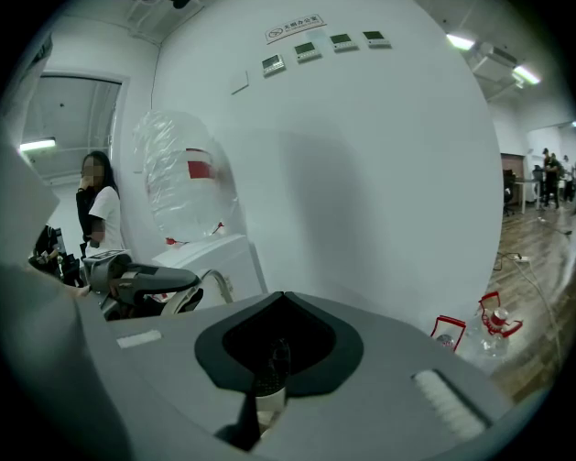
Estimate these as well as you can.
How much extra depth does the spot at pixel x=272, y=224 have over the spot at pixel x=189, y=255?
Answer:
14.4 cm.
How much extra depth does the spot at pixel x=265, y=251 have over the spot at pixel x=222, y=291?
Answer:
14.8 cm.
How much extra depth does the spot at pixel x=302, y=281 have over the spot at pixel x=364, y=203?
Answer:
14.6 cm.
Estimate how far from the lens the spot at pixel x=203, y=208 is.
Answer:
37.9 cm.
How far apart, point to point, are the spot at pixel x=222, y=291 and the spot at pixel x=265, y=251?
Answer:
20.9 cm.
